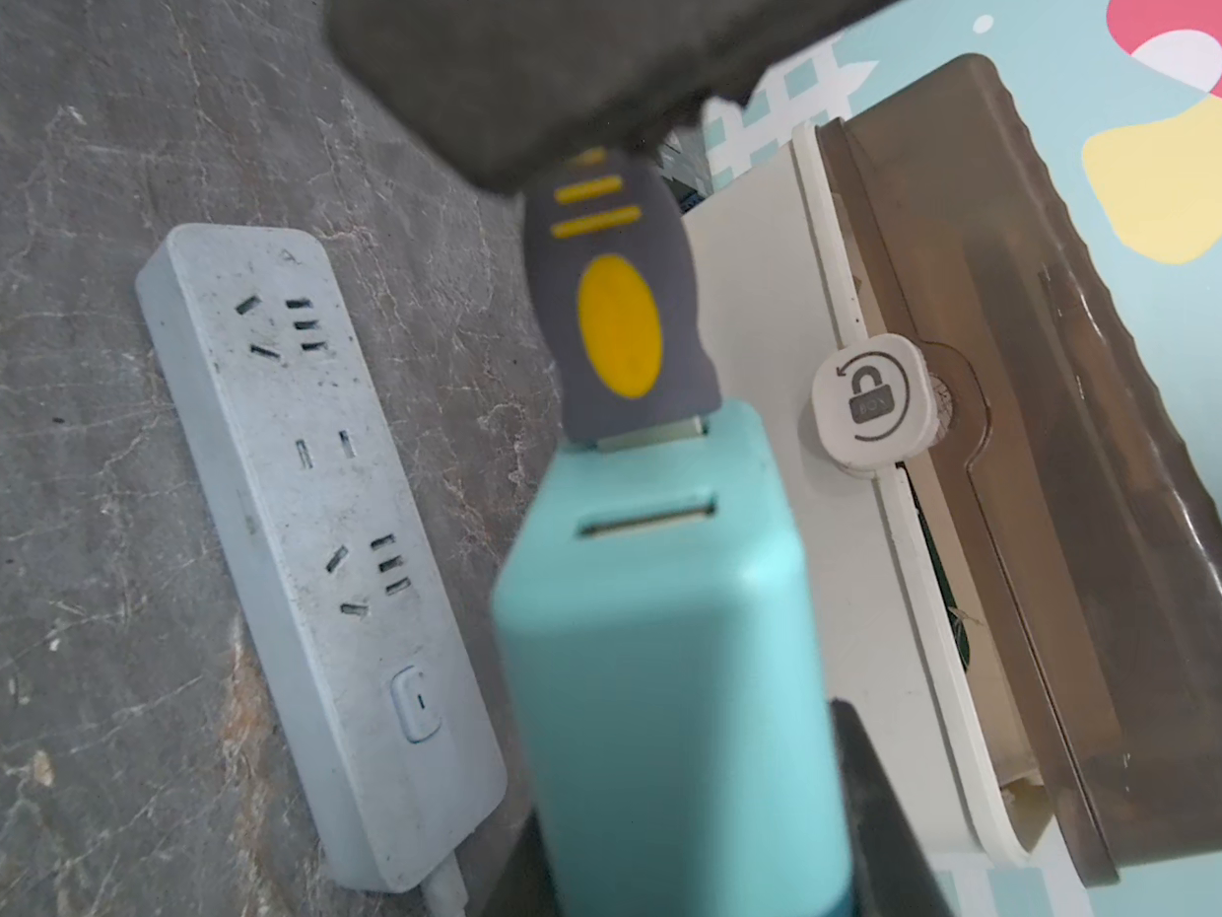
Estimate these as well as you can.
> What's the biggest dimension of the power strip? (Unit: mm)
185
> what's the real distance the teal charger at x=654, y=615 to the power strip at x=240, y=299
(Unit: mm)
185
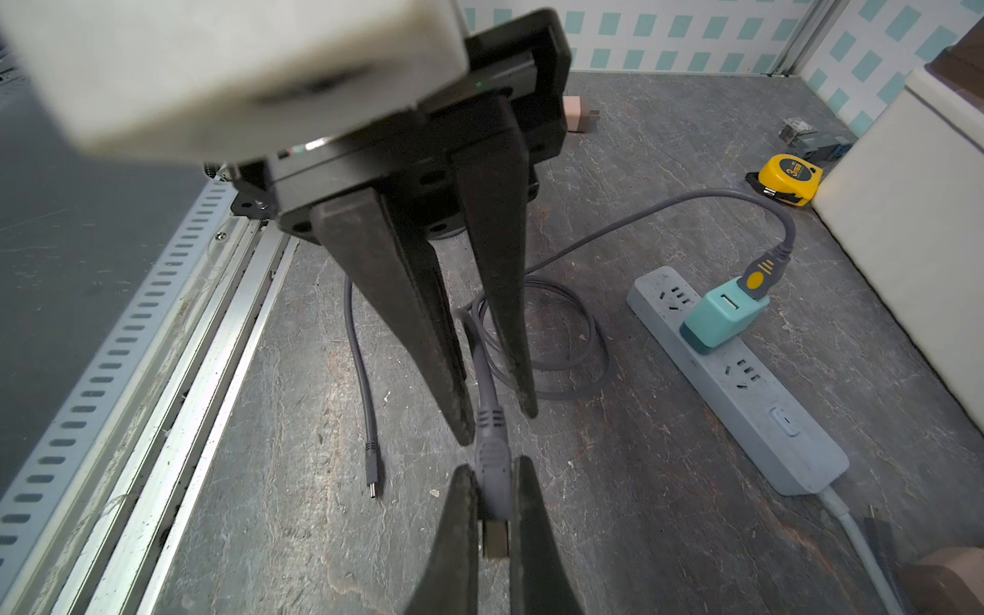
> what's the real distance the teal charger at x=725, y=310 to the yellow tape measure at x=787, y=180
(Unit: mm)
261
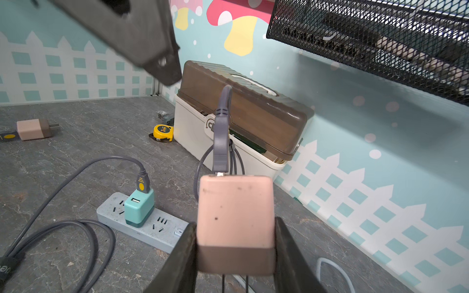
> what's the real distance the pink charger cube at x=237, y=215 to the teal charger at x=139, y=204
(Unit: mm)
216
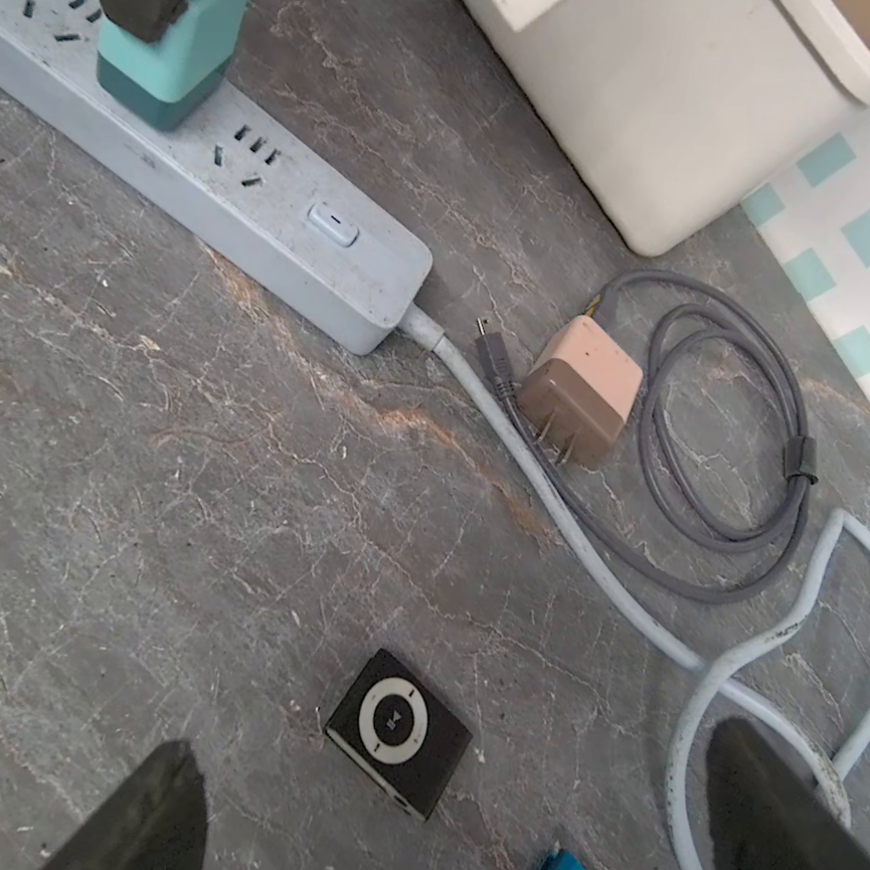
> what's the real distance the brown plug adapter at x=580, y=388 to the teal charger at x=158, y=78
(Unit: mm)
180
